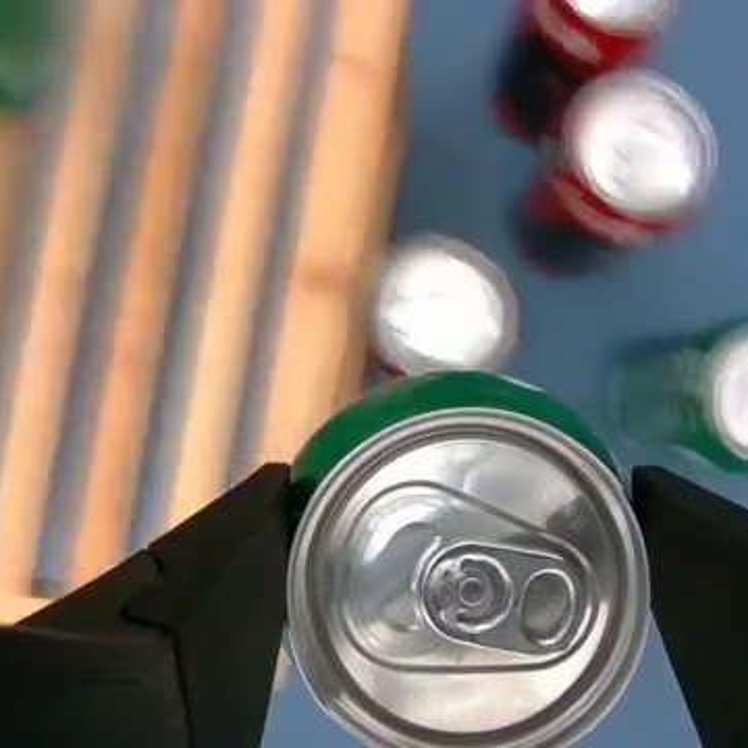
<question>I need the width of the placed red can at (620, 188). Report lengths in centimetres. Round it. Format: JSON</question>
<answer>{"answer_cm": 6}</answer>
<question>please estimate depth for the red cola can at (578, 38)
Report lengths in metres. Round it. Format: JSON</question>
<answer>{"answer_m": 0.27}</answer>
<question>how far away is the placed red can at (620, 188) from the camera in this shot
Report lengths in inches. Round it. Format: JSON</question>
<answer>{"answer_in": 10}</answer>
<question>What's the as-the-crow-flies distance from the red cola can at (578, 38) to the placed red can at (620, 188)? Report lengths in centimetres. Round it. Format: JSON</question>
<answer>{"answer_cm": 7}</answer>
